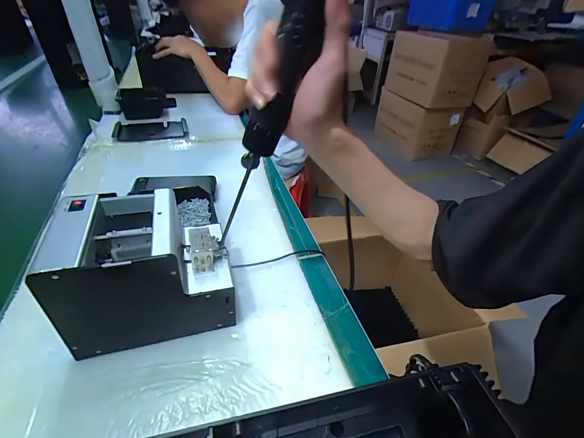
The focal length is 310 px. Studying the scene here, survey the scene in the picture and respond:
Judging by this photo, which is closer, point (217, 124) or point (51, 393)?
point (51, 393)

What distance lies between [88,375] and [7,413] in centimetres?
7.0

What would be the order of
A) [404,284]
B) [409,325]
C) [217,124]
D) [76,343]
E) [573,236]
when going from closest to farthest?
[573,236] < [76,343] < [217,124] < [409,325] < [404,284]

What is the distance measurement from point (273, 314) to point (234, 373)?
0.301 feet

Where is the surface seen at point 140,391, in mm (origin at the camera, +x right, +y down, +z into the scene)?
(-161, 183, 326)

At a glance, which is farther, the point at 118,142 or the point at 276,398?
the point at 118,142

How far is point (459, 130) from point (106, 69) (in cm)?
222.9

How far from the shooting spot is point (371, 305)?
1152 millimetres

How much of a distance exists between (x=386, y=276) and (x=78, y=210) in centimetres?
112.7

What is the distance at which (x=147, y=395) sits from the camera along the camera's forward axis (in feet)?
1.059

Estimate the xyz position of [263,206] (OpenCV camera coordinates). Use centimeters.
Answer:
(-5.5, -2.3, 59.8)

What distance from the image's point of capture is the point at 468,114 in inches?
85.46

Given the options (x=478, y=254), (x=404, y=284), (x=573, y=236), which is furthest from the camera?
(x=404, y=284)

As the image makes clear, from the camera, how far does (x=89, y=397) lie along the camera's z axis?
1.041 feet

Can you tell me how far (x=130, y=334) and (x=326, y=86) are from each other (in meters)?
0.337

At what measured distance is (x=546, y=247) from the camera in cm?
24.3

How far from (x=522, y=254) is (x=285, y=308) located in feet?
0.921

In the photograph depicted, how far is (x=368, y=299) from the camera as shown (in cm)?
117.5

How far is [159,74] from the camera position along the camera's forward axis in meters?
1.107

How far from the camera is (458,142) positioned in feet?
7.695

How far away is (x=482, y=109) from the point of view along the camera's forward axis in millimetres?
2132

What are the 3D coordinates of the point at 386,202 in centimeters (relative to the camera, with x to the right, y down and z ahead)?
(10.7, -1.8, 35.0)

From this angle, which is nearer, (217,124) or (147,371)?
(147,371)
